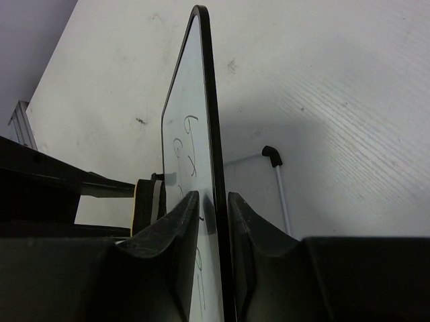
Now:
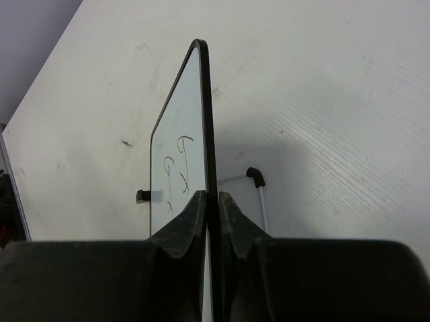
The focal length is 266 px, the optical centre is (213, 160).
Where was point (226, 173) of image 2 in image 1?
[241, 153]
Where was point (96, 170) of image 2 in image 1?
[113, 148]
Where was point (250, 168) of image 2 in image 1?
[266, 147]
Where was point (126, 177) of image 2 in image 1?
[142, 156]
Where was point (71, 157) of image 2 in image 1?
[89, 135]
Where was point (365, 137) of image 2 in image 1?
[399, 115]
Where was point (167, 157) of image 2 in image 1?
[176, 139]
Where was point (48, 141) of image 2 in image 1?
[67, 118]
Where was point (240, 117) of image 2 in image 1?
[257, 92]
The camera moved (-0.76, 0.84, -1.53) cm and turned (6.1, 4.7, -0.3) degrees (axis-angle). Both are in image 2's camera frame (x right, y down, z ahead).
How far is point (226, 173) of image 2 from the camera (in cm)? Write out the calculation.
Same point in image 1: (241, 153)
Lens distortion: small
With the camera's turn undone = (241, 153) rotated by (-6.1, -4.7, 0.3) degrees = (219, 181)
Parallax in y = 181 - 173 = 8 px, too small to triangulate
Depth: about 31.0 cm
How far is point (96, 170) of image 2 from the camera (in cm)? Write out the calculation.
Same point in image 1: (113, 148)
Lens distortion: small
With the camera's turn undone = (113, 148) rotated by (-6.1, -4.7, 0.3) degrees = (87, 176)
Parallax in x = 87 - 96 = -9 px, too small to triangulate
Depth: about 44.3 cm
